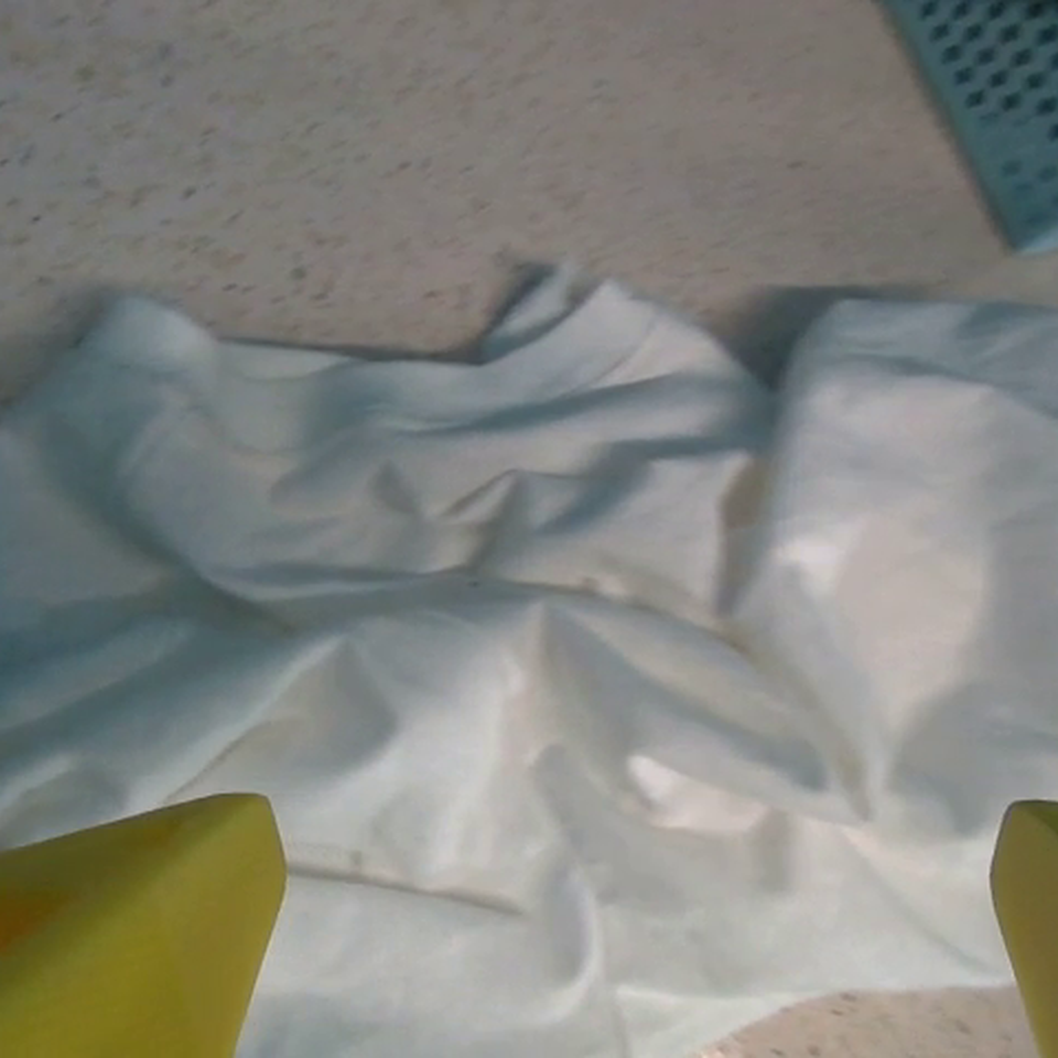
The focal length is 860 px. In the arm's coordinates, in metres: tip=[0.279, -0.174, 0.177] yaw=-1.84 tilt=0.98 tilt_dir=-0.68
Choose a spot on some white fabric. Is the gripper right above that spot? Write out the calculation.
White fabric: at (640, 677)
Where the gripper would land: (337, 859)
Gap right in the picture: about 0.066 m
Gap up in the picture: about 0.047 m
Picture right, in the arm's axes = (cos(yaw), sin(yaw)) = (cos(-1.84), sin(-1.84)) = (-0.266, -0.964)
Picture up, in the arm's axes = (-sin(yaw), cos(yaw)) = (0.964, -0.266)
Move = gap right * picture right + gap up * picture up = 0.066 * (-0.266, -0.964) + 0.047 * (0.964, -0.266) = (0.028, -0.076) m
Target = tip + move = (0.279, -0.174) + (0.028, -0.076) = (0.307, -0.250) m
Length of the move = sqrt(0.028^2 + (-0.076)^2) = 0.081 m
Lined up (within 0.02 m)? 0.081 >= 0.02, so no
